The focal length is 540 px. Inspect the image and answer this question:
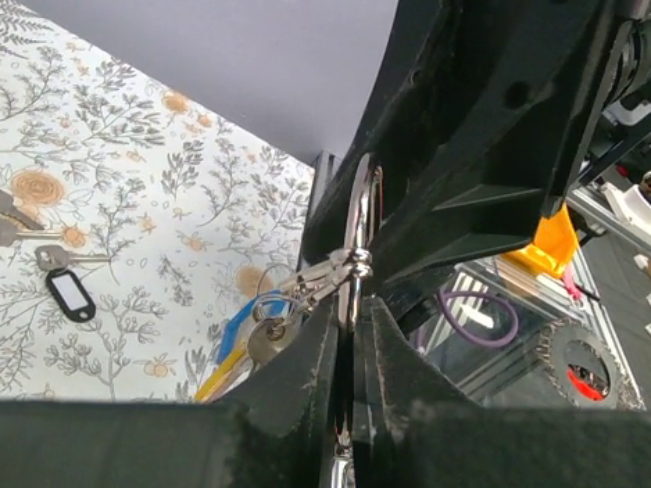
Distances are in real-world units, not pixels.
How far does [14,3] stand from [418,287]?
1.787ft

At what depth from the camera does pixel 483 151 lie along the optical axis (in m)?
0.168

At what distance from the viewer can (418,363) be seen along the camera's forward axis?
0.308 feet

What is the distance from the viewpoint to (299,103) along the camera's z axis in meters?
0.721

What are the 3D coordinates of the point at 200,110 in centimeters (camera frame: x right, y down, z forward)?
(-15.2, -16.3, 66.7)

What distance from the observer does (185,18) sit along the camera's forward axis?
0.659 m

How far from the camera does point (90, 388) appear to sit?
1.247ft

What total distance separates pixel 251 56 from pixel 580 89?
57.6cm

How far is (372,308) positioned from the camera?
12.9 cm

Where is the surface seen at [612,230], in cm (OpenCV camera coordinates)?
(71.0, -3.3, 128.8)

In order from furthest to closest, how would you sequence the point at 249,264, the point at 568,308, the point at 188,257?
the point at 568,308 → the point at 249,264 → the point at 188,257

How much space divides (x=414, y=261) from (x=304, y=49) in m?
0.552

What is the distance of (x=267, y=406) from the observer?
75mm

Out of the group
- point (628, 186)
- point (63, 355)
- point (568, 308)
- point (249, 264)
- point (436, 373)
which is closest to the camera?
point (436, 373)

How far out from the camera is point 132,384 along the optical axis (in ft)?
1.304

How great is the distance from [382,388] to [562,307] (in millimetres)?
868

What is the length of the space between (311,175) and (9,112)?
13.37 inches

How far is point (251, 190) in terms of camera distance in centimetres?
61.9

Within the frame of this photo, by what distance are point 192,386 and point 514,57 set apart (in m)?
0.348

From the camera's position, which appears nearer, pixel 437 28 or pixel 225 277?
pixel 437 28

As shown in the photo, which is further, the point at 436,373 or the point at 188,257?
the point at 188,257

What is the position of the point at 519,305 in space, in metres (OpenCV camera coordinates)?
(0.293, 0.093, 0.798)

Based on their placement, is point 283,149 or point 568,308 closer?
point 283,149
